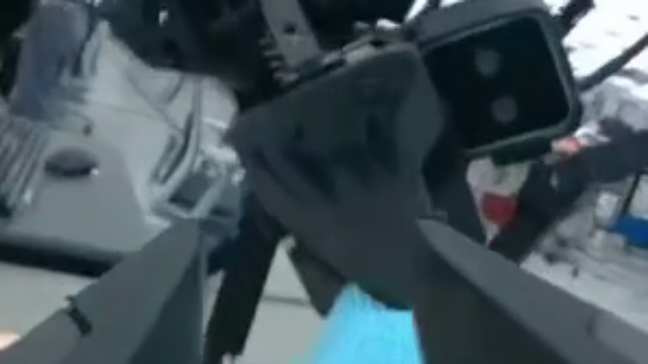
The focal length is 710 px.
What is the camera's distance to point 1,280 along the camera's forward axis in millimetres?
927

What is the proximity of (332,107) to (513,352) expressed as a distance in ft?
0.415

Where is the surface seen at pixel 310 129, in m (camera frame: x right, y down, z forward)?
(-0.004, -0.015, 0.197)

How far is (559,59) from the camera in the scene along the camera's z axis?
0.238 metres

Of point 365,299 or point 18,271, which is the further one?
point 18,271

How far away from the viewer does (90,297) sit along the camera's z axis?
76 millimetres

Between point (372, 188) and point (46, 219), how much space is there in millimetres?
909

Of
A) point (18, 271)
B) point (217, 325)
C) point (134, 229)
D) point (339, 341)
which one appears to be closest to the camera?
point (339, 341)

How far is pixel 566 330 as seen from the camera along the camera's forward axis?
7.4 cm

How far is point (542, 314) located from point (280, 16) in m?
0.140

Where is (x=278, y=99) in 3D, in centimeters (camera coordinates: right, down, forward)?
(-1.3, -2.3, 19.2)

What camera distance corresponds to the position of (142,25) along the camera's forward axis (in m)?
0.326

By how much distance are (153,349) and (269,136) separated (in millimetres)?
130

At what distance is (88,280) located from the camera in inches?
38.39

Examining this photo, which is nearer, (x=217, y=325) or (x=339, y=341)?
(x=339, y=341)

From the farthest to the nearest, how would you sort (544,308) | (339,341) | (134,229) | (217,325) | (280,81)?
(134,229), (217,325), (280,81), (339,341), (544,308)

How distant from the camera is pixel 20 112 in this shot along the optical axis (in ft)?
4.416

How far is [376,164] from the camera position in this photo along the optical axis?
7.50 inches

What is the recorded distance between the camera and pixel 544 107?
0.244 m

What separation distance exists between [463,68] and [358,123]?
0.201 feet

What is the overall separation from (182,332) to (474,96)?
0.182m

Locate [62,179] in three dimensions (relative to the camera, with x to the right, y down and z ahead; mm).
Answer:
(-447, -3, 1165)
